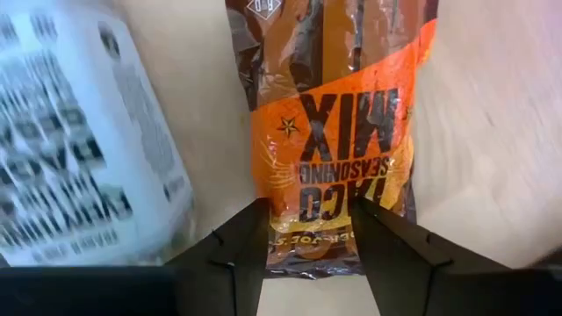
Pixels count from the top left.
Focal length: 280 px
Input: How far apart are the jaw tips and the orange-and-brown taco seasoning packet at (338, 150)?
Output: 2.9 cm
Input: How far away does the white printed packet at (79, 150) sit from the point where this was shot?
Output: 6.6 cm
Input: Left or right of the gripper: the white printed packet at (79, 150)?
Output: left
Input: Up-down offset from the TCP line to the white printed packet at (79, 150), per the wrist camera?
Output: up by 3.4 cm
